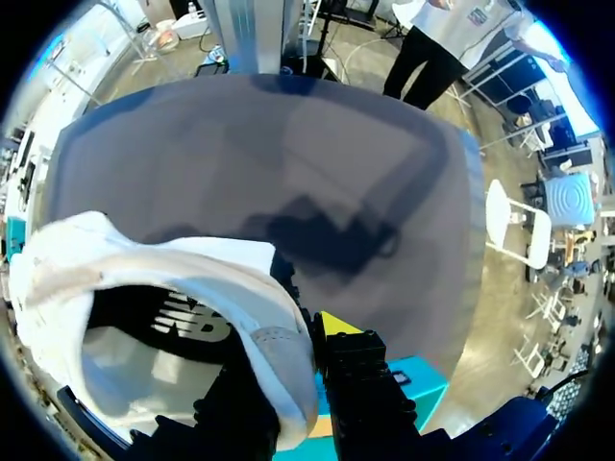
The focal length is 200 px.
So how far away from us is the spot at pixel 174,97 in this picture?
The distance from the camera to the spot at pixel 174,97 is 13.0 in.
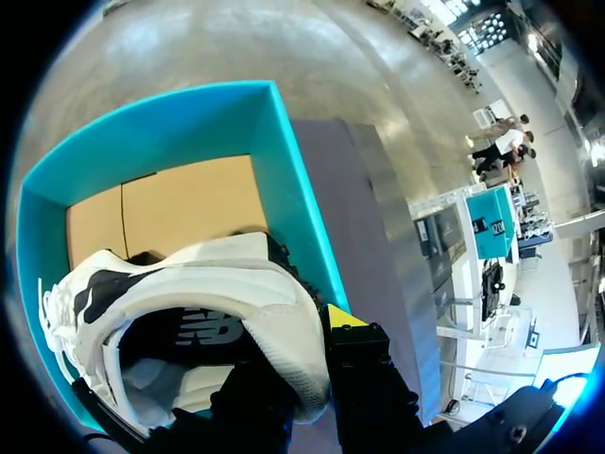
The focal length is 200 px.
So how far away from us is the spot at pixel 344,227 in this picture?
The distance from the camera to the spot at pixel 344,227 is 12.9 in.
